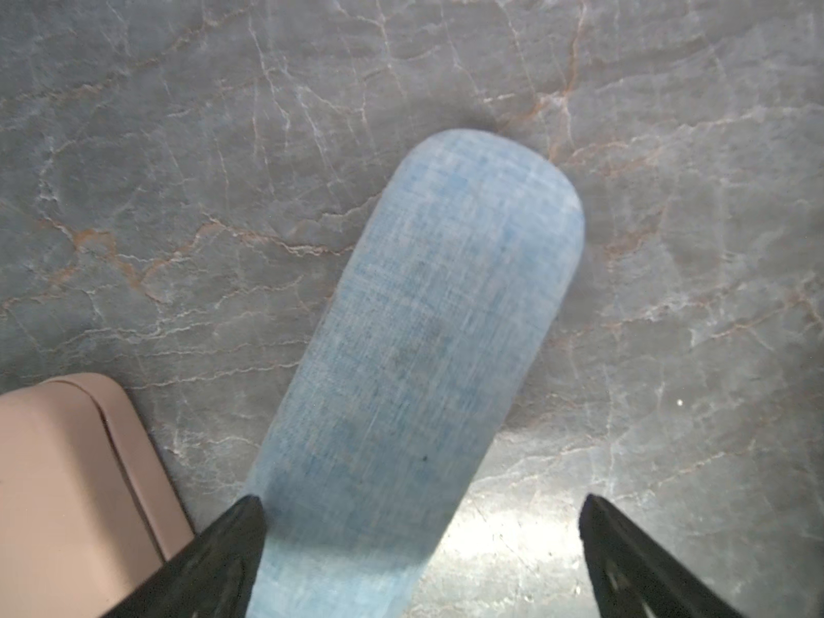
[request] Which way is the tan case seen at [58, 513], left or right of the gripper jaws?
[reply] My answer: left.
